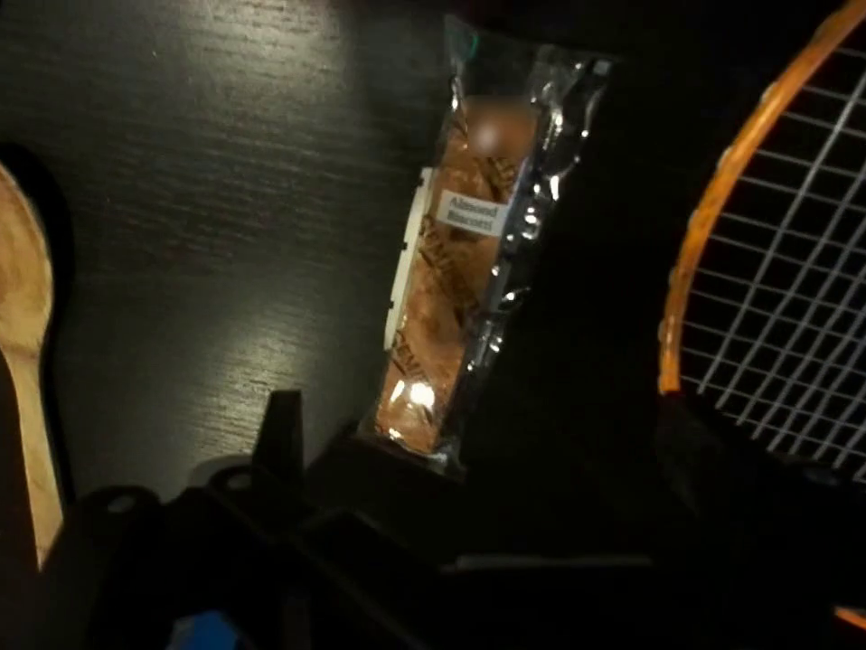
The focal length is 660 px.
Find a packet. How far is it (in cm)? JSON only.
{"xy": [523, 84], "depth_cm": 19.7}
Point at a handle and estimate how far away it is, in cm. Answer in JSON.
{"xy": [22, 364], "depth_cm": 29.0}
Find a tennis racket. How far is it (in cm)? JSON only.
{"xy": [797, 317], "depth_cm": 21.3}
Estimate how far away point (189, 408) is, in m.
0.294
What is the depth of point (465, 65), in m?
0.200
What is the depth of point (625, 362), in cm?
23.9
